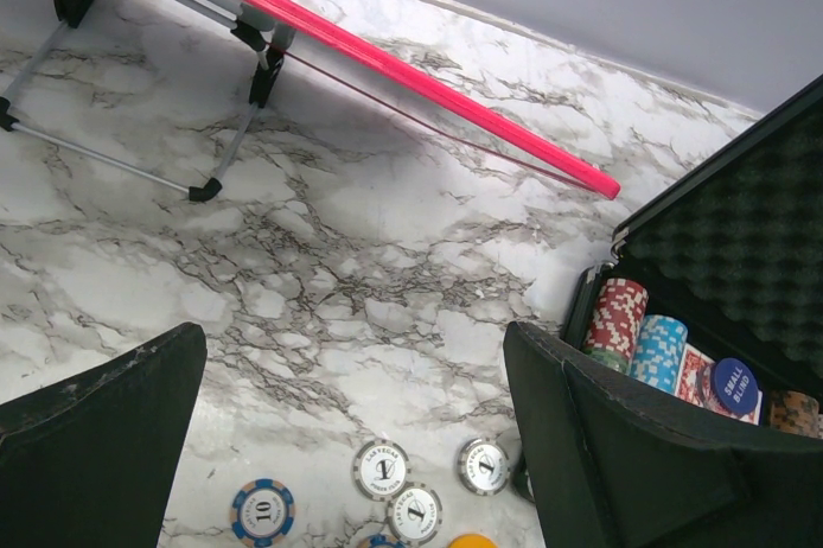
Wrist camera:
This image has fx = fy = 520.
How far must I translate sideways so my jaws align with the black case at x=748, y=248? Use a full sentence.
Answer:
The arm's lateral step to align the jaws with the black case at x=748, y=248 is 0.295 m to the right.
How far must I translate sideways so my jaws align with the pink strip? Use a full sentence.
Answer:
The arm's lateral step to align the jaws with the pink strip is 0.023 m to the left.
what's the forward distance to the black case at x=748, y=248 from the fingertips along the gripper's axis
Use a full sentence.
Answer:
For the fingertips to be even with the black case at x=748, y=248, the arm must advance 0.184 m.
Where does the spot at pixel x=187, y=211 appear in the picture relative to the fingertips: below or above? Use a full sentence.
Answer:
In the picture, the spot at pixel x=187, y=211 is above the fingertips.
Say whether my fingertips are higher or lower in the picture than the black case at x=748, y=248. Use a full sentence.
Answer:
In the picture, the fingertips appear lower than the black case at x=748, y=248.
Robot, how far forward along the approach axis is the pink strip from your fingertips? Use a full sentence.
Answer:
Depth-wise, along the approach, the pink strip lies in front of the fingers by 0.069 m.
